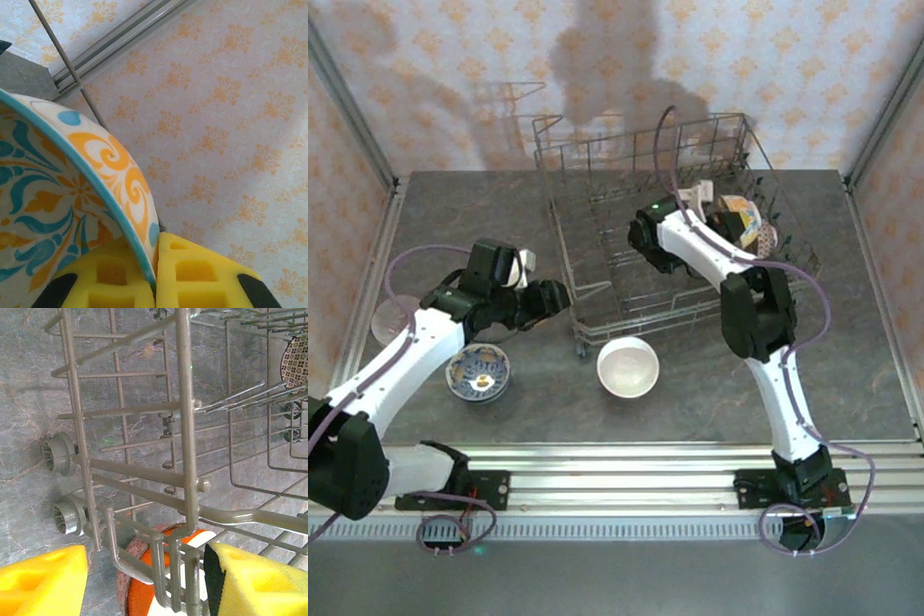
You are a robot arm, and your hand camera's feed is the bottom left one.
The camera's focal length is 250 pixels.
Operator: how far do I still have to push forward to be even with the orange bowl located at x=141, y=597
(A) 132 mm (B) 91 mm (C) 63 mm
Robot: (C) 63 mm
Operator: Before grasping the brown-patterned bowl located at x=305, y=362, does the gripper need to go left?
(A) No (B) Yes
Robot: (A) No
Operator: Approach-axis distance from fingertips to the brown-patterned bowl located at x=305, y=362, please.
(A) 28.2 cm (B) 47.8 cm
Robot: (A) 28.2 cm
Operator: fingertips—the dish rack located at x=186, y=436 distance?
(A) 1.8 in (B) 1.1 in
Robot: (A) 1.8 in
